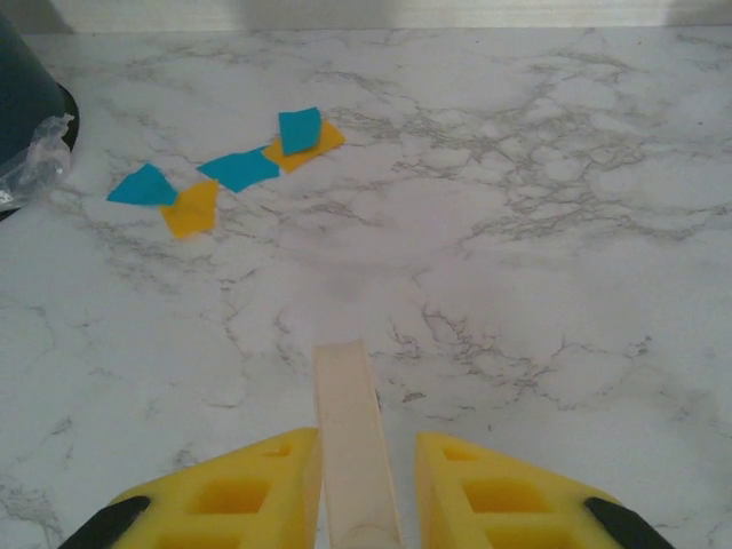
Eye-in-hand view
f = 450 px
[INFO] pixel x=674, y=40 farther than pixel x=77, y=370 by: 13.2 centimeters.
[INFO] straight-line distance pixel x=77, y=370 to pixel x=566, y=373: 32.5 centimeters.
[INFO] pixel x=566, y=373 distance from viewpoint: 28.2 centimeters.
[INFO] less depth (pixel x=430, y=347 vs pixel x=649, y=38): Pixel x=430, y=347.
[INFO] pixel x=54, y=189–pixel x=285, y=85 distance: 23.0 centimeters.
